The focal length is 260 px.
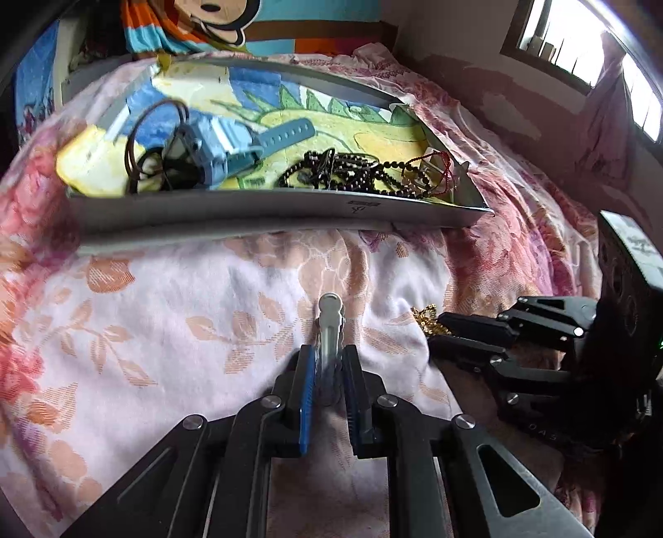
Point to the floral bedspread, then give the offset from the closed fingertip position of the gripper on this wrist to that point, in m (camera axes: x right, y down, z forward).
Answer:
(166,315), offset (-0.073, -0.023, -0.032)

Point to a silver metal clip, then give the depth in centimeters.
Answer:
(330, 327), 12.4 centimeters

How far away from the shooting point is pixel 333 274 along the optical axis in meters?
0.145

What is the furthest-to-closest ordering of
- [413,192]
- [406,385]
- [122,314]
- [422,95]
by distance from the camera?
1. [422,95]
2. [413,192]
3. [406,385]
4. [122,314]

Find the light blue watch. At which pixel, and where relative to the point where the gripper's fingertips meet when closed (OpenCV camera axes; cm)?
(224, 145), offset (-4.9, -10.2, -3.1)

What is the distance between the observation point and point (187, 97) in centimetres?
18.2

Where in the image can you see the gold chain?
(429,317)

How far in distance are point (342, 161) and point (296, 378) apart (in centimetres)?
17.1

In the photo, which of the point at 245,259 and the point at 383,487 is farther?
the point at 245,259

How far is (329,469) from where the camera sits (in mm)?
87

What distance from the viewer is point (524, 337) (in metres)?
0.137

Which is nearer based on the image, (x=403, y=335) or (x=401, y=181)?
(x=403, y=335)

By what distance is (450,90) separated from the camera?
95.5cm

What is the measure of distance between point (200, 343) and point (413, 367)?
10.8 centimetres

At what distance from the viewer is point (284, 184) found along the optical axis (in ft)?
0.546

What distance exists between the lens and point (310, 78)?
25.2 centimetres

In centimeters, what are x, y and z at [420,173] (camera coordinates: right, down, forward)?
(9.0, -11.2, 21.8)

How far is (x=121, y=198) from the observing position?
0.289ft

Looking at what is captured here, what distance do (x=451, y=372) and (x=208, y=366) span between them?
13.4 centimetres

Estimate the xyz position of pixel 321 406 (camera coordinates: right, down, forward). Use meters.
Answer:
(-0.003, 0.052, 0.105)

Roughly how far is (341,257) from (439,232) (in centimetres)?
13.1
